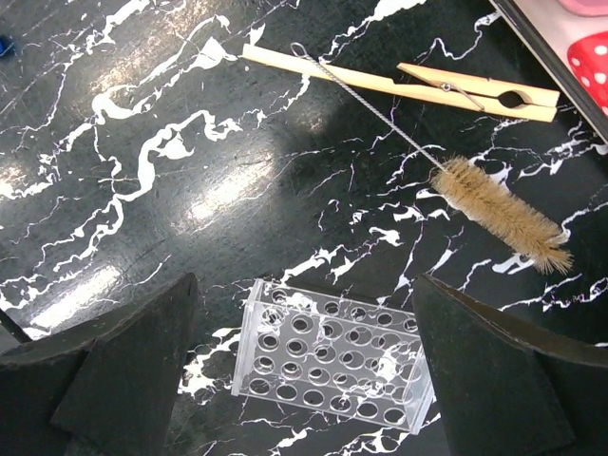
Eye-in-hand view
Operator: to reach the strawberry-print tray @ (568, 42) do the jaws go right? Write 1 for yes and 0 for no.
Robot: 1
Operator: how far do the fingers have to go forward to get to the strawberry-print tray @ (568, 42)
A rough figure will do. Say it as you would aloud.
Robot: Twelve centimetres
